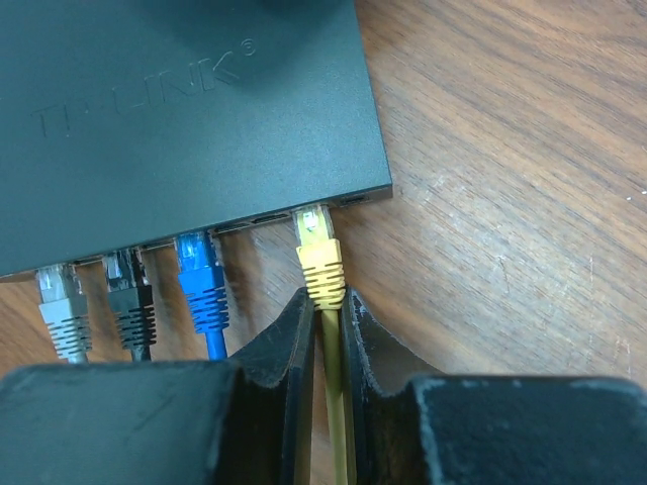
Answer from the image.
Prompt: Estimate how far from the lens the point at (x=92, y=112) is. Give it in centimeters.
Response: It's about 13.5 cm away.

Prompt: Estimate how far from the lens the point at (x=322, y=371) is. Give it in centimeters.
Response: It's about 15.3 cm away.

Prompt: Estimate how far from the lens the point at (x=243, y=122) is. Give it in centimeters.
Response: It's about 12.8 cm away.

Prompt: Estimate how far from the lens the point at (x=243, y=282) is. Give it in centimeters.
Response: It's about 15.9 cm away.

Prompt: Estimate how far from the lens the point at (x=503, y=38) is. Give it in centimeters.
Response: It's about 14.1 cm away.

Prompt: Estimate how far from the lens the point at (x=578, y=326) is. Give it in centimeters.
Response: It's about 14.1 cm away.

